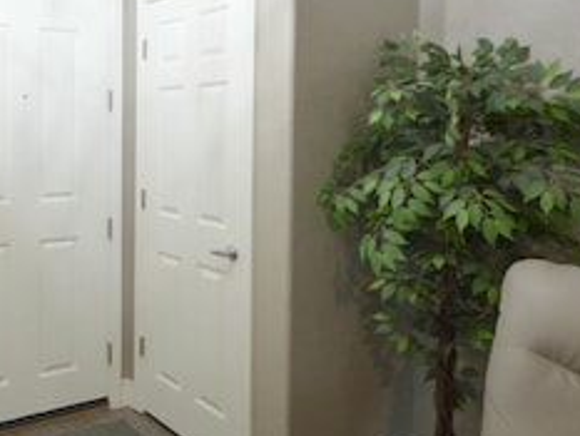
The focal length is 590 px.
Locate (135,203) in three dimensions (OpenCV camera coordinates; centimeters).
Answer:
(-81, -7, 298)

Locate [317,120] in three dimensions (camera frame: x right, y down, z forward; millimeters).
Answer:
(70, -380, 2371)

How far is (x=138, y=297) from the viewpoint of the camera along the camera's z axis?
3.02 meters

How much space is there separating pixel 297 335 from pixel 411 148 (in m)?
0.80

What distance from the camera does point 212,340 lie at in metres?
2.68

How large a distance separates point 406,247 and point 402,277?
0.11 m

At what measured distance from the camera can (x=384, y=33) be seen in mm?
2590

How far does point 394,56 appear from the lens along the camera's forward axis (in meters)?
2.47

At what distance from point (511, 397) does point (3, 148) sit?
2.07 m

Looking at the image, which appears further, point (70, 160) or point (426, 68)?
point (70, 160)

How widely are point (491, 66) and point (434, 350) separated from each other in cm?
104

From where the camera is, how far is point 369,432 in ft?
9.06

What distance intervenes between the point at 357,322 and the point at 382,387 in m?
0.34

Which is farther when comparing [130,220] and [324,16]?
[130,220]

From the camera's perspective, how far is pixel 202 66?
259 centimetres

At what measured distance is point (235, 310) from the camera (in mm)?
2574

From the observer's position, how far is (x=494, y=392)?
186cm

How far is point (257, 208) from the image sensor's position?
2.44 m

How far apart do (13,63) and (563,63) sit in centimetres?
216

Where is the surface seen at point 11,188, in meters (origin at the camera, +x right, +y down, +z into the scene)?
(-1.30, -0.13, 2.53)
